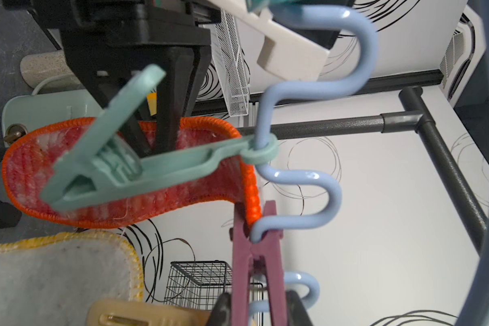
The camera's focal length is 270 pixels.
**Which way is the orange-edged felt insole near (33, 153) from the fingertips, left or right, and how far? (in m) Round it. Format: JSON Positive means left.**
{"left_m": 0.16}

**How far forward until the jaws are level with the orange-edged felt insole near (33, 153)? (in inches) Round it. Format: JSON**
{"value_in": 4}

